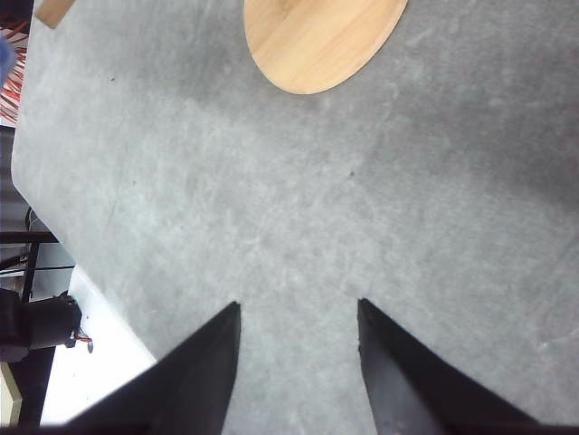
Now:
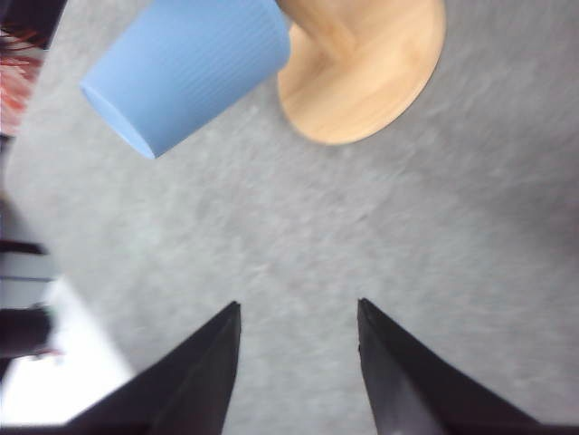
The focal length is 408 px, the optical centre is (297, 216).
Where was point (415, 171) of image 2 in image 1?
[401, 115]
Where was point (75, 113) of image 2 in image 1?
[62, 99]
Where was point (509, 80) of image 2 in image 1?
out of view
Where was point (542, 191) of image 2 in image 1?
[547, 120]
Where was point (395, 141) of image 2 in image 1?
[376, 83]
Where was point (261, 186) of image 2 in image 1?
[244, 153]
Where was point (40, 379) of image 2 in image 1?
[75, 365]
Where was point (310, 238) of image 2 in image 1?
[299, 204]
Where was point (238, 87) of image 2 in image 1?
moved
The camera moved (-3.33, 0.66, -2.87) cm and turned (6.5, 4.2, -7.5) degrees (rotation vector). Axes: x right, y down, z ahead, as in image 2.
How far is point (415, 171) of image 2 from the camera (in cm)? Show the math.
In image 1: (401, 115)
Lens distortion: small
Without the rotation = (401, 115) rotated by (-6.5, -4.2, 7.5) degrees = (377, 176)
Disparity in x = 377 - 415 = -38 px
Pixels from centre = 377 - 297 = 80 px
Depth = (focal length · move right - pixels from centre · move ahead) / disparity = (408 · (-3.33) - 80 · (-2.87)) / (-38) = (-1358.64 - (-229.6)) / (-38) = -1129.04 / (-38) = 29.7 cm
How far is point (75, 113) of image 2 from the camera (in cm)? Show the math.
In image 1: (62, 99)
Lens distortion: small
Without the rotation = (62, 99) rotated by (-6.5, -4.2, 7.5) degrees = (43, 112)
Disparity in x = 43 - 75 = -32 px
Pixels from centre = 43 - 297 = -254 px
Depth = (focal length · move right - pixels from centre · move ahead) / disparity = (408 · (-3.33) - (-254) · (-2.87)) / (-32) = (-1358.64 - 728.98) / (-32) = -2087.62 / (-32) = 65.2 cm
